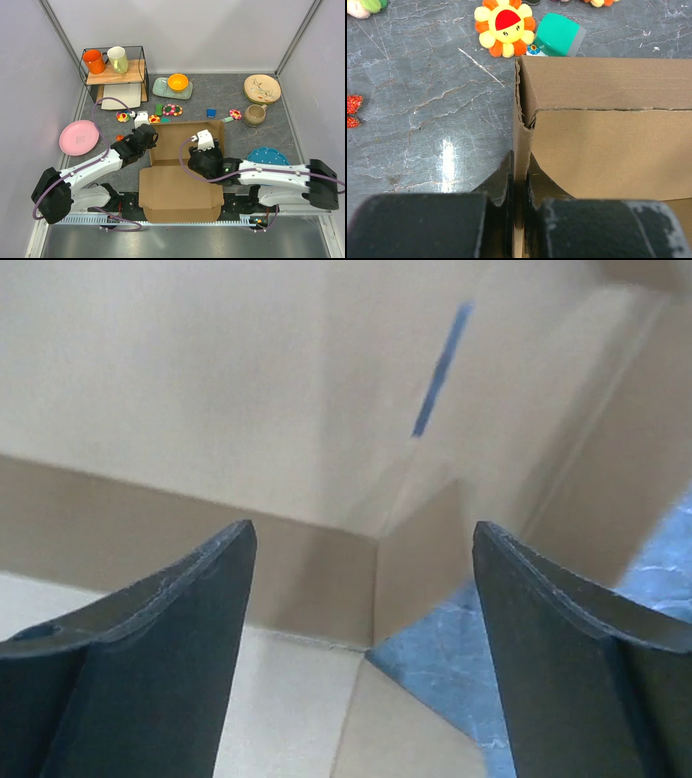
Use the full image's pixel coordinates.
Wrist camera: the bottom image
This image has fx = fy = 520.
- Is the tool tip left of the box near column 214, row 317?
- no
